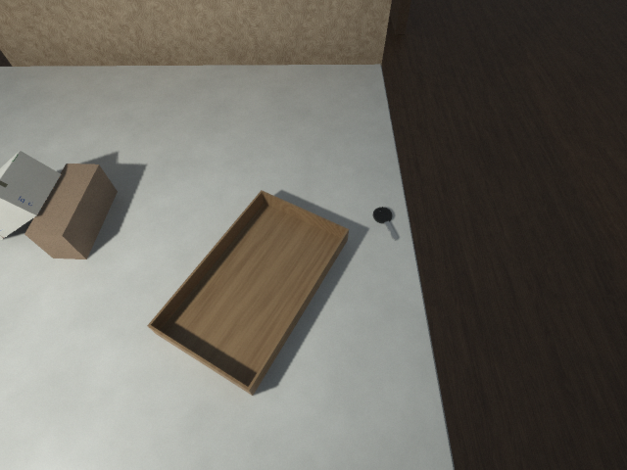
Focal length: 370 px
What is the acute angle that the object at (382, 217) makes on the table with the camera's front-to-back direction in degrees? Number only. 26
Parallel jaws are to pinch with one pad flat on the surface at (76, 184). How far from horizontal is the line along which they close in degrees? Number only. 90
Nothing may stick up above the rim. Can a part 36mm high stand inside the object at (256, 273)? No.
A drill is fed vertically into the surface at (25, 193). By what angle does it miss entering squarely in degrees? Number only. 56
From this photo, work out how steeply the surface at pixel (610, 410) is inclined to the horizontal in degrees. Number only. 0
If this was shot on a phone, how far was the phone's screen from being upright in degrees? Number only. 56
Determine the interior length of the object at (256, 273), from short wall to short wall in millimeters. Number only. 211
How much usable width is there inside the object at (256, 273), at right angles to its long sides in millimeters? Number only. 126
